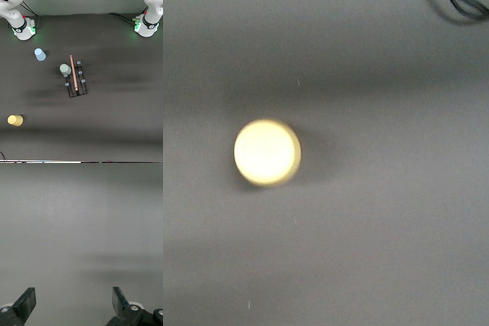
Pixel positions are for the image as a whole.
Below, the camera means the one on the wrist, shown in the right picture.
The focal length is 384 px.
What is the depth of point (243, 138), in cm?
36.3
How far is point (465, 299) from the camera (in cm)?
47.9
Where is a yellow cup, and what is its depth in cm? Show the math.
Position in the image: (267, 151)
Edge pixels: (267, 119), (267, 186)
Span in the image = 186 − 119 = 67 px
True span ≈ 6.4 cm
Distance from the camera = focal length × true span ÷ span in the image = 384 × 6.4 ÷ 67 = 36.7 cm
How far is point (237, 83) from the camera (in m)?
0.437
